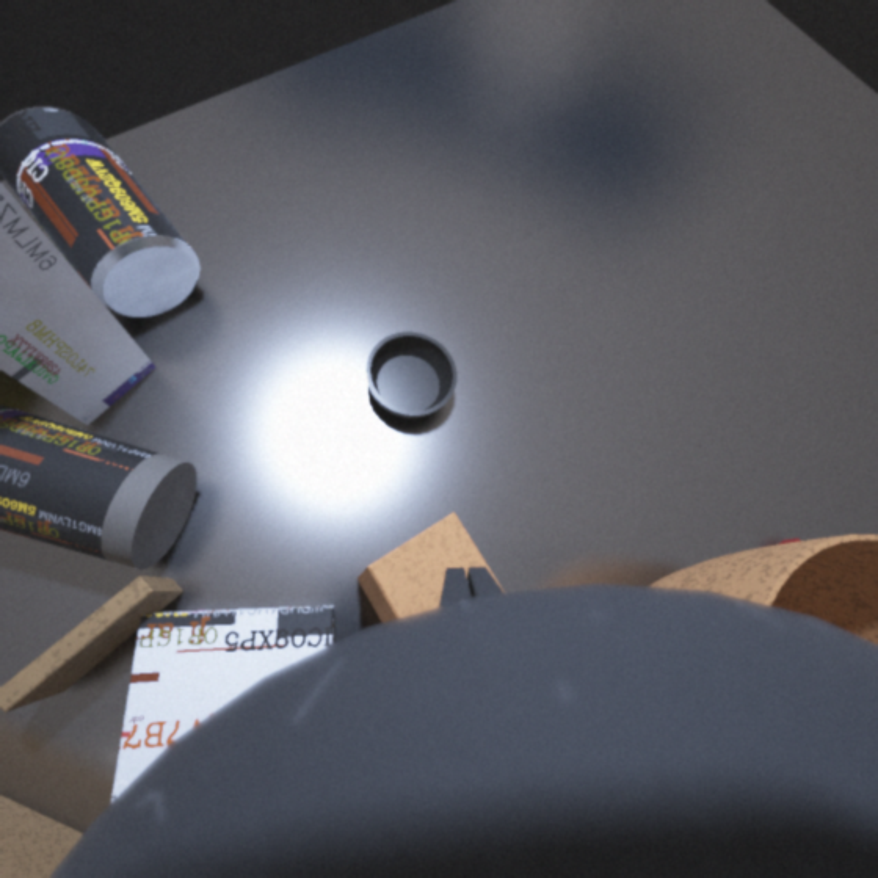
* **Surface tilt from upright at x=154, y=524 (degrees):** 0
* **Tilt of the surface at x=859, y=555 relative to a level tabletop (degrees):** 88
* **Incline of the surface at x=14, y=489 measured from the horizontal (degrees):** 20
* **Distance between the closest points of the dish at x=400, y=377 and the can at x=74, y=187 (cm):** 12.7
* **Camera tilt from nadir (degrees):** 21
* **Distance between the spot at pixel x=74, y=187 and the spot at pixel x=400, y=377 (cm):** 22.3
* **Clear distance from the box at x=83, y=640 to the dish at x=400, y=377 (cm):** 16.4
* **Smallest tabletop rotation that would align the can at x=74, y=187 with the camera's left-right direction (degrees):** 50
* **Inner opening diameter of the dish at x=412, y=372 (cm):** 5.9
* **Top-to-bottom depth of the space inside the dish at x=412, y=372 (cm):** 1.9
